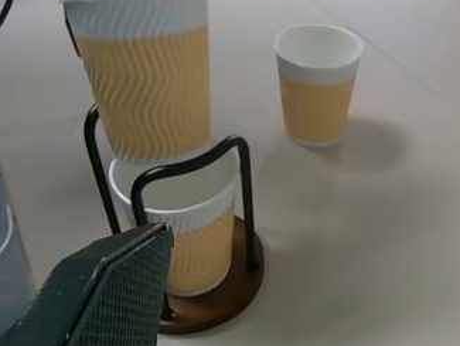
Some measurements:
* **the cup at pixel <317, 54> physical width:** 5.7 cm
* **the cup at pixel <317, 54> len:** 9.9 cm
